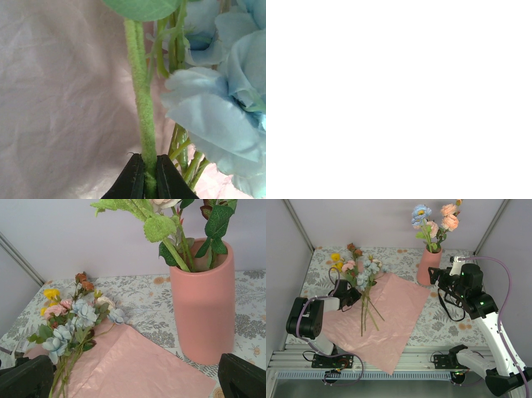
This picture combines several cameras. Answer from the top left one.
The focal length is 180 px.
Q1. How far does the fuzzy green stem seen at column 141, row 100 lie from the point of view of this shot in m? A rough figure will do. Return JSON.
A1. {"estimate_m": 0.08}

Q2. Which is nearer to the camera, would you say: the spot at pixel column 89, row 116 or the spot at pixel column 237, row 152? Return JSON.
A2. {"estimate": "spot at pixel column 237, row 152"}

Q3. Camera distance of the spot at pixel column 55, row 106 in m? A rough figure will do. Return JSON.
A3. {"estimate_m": 0.08}

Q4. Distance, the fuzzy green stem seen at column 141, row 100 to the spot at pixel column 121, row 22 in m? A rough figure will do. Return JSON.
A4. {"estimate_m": 0.05}

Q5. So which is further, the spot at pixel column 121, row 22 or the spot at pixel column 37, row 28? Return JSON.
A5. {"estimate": "spot at pixel column 121, row 22"}

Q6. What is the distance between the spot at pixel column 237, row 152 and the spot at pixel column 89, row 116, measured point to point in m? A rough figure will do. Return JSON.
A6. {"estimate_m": 0.07}

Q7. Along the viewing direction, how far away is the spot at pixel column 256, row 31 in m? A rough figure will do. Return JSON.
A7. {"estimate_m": 0.07}

